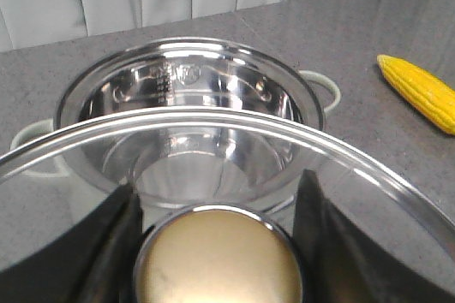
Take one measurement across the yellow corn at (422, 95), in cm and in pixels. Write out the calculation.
True size ≈ 5.0 cm
Opposite edges: (414, 106), (436, 77)
Size in the image = sqrt((436 - 414)^2 + (106 - 77)^2) = 36 px
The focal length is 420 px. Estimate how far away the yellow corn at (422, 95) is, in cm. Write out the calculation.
Distance from the camera = focal length * true size / size in the image = 420 * 5.0 / 36 = 58.3 cm
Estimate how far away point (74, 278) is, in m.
0.07
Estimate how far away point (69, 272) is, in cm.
7.5
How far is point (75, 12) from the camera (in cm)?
67.3
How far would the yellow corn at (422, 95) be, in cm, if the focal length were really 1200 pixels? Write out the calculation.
Distance from the camera = focal length * true size / size in the image = 1200 * 5.0 / 36 = 166.7 cm
